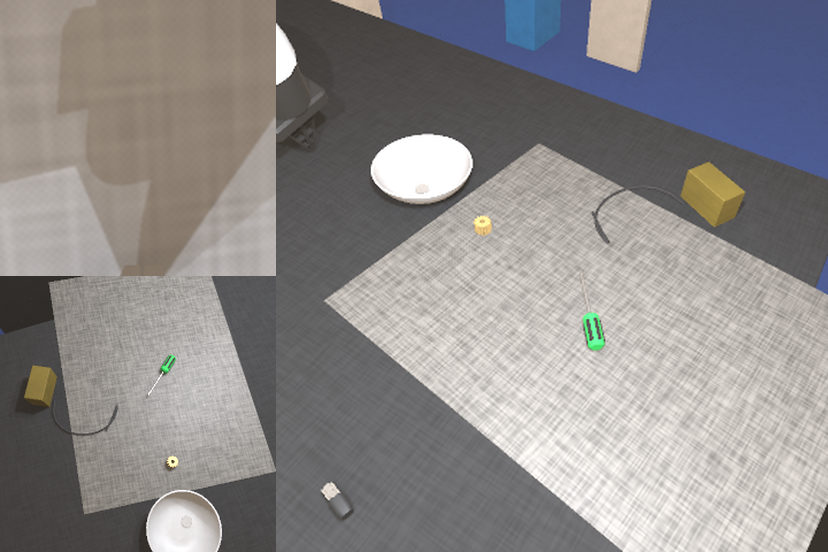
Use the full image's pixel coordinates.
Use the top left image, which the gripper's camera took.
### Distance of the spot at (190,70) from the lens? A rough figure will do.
The spot at (190,70) appears at a camera distance of 11 cm.

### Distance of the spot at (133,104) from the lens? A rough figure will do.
The spot at (133,104) appears at a camera distance of 11 cm.

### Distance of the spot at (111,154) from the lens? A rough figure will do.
The spot at (111,154) appears at a camera distance of 11 cm.

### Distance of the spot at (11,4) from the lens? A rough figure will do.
The spot at (11,4) appears at a camera distance of 10 cm.

